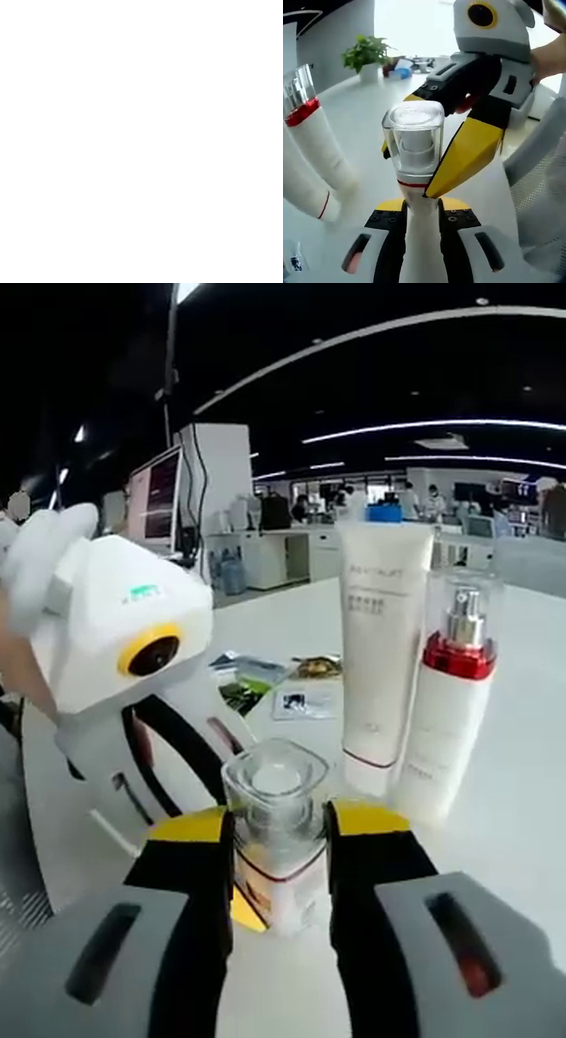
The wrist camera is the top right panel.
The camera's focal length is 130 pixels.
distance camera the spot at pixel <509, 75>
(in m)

0.069m

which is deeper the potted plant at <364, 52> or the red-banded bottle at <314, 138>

the potted plant

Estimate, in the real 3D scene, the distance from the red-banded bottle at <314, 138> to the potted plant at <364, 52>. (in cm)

80.3cm

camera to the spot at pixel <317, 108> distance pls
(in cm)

8.3cm

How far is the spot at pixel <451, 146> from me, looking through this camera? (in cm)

6.3cm

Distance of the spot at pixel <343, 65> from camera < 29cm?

no

